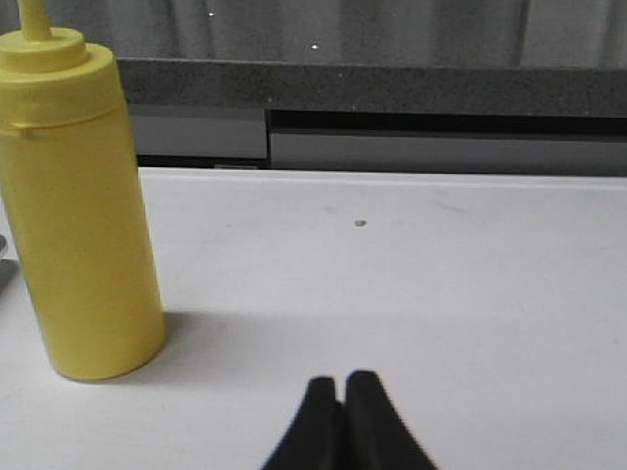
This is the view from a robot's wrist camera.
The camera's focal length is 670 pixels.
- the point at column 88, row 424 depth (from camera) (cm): 33.3
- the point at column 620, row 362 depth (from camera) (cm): 36.5
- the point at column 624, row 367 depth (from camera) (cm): 36.1
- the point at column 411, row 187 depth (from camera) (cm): 56.0
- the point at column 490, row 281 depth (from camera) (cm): 43.6
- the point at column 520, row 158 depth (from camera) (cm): 57.6
